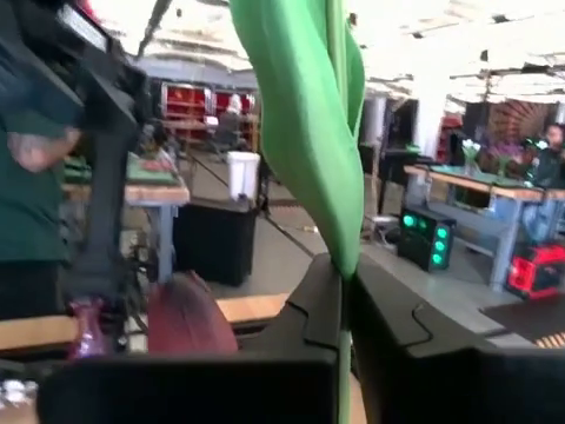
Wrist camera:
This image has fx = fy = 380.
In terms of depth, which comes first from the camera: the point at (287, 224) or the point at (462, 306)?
point at (462, 306)
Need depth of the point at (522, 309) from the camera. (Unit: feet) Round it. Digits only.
9
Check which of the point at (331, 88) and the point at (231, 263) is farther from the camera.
point at (231, 263)
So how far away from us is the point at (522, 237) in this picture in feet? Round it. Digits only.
10
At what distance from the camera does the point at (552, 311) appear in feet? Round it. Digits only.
9
